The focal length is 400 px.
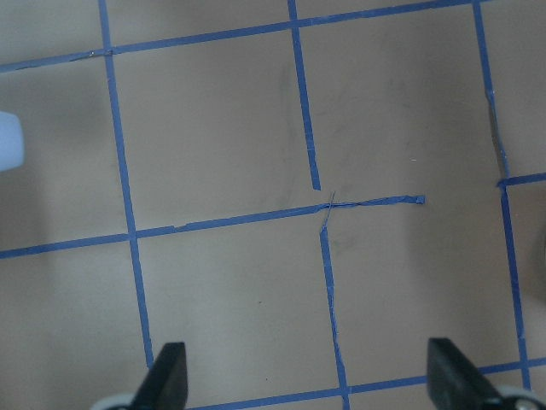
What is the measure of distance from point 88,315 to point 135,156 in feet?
0.705

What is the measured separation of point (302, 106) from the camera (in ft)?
1.689

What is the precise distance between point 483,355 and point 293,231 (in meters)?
0.297

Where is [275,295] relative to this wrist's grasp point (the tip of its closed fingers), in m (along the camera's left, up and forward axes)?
(0.010, -0.060, 0.356)

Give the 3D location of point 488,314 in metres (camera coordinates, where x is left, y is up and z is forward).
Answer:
(-0.279, -0.143, 0.517)

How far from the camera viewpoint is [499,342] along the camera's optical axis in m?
0.517

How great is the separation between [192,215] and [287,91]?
0.203m

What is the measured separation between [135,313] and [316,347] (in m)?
0.239

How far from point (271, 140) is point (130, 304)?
0.921ft

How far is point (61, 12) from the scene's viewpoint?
0.513 m

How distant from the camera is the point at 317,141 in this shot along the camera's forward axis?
1.691 ft

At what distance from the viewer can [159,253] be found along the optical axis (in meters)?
0.514

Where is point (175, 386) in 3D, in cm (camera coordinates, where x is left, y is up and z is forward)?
(3.2, -5.9, 12.9)

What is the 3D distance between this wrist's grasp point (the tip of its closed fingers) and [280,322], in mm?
369

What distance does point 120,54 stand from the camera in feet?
1.686

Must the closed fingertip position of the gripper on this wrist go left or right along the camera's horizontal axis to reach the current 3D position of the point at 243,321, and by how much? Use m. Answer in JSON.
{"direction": "left", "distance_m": 0.052}

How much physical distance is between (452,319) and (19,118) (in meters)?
0.621

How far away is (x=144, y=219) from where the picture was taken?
51.4 centimetres

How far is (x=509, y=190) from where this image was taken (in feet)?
1.693

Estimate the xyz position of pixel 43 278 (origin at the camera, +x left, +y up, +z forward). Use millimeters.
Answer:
(299, -96, 513)

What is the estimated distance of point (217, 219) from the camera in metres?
0.515

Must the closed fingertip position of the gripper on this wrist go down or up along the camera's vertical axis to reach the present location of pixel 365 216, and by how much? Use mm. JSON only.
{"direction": "up", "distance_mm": 43}
